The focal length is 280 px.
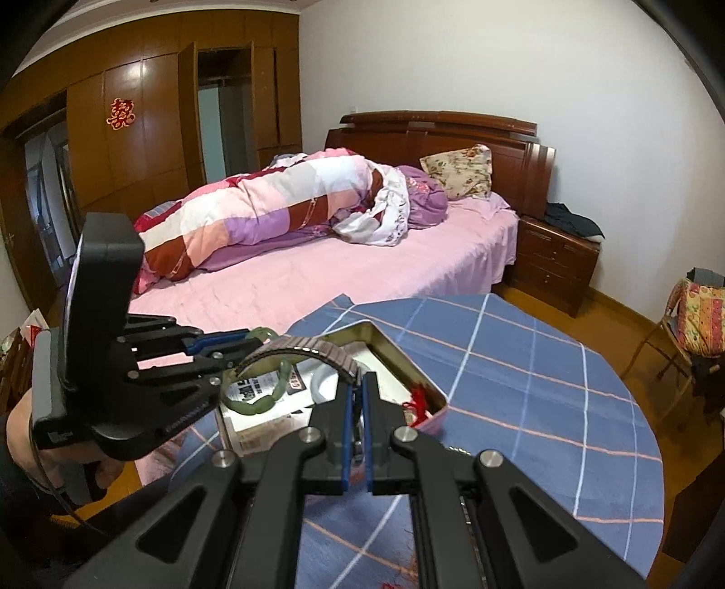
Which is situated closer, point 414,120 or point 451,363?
point 451,363

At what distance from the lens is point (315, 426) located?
8.5 cm

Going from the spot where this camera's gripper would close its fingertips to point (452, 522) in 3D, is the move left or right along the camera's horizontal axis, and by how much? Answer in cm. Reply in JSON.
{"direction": "right", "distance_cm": 2.0}

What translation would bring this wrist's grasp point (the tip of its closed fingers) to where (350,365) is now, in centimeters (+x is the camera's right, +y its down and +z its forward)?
(-0.2, -1.3, -1.3)

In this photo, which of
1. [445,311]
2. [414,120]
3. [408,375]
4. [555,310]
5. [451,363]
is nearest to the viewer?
[408,375]

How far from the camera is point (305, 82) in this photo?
94.26 inches

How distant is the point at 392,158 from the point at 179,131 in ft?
6.689

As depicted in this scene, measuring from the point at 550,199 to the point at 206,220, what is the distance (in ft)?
6.566

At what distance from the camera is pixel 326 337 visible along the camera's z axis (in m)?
0.314

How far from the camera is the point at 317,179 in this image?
918 millimetres

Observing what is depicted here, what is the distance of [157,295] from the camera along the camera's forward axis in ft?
2.526

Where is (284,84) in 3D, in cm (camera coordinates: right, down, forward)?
(-78.3, -255.5, 230.9)

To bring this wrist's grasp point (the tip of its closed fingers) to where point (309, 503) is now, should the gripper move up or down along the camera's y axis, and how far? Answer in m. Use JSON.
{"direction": "down", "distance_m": 0.135}

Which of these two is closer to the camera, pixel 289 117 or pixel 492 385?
pixel 492 385

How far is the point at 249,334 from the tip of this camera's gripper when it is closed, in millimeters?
118

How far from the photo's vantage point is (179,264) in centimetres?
80.0

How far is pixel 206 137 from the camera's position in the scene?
8.723 ft

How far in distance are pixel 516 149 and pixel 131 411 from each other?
6.473 feet

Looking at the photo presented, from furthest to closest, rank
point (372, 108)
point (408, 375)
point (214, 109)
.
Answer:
point (214, 109), point (372, 108), point (408, 375)

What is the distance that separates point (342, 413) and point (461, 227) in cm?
127.9

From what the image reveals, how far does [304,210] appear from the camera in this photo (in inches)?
36.84

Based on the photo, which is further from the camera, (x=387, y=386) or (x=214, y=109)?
(x=214, y=109)

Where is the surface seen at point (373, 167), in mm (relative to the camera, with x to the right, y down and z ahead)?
(87, -629, 1117)

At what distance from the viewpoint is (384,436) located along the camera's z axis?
79mm

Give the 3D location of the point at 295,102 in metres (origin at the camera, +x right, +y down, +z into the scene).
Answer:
(-0.679, -2.442, 2.548)

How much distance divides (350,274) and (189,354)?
0.677 metres

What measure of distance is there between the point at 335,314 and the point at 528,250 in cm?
150.0
